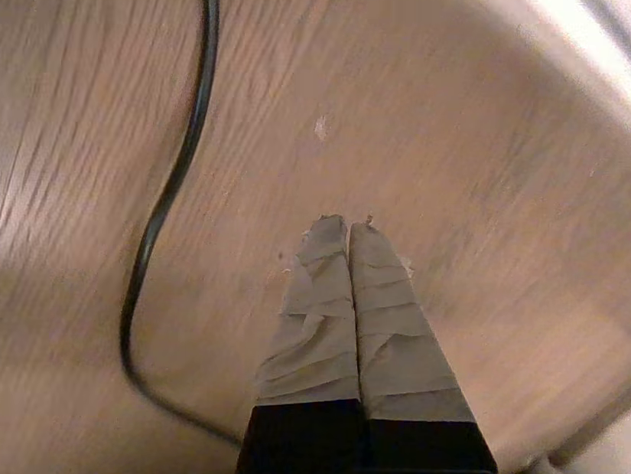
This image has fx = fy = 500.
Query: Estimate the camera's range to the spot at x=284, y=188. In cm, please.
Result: 37 cm, roughly.
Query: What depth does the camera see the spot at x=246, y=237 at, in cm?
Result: The depth is 38 cm.
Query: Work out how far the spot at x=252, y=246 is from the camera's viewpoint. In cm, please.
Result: The spot at x=252, y=246 sits about 39 cm away.
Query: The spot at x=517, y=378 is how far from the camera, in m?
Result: Somewhere near 1.12 m.
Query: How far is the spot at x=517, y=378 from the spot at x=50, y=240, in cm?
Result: Looks like 108 cm.
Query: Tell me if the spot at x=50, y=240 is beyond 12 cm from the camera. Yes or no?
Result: Yes.
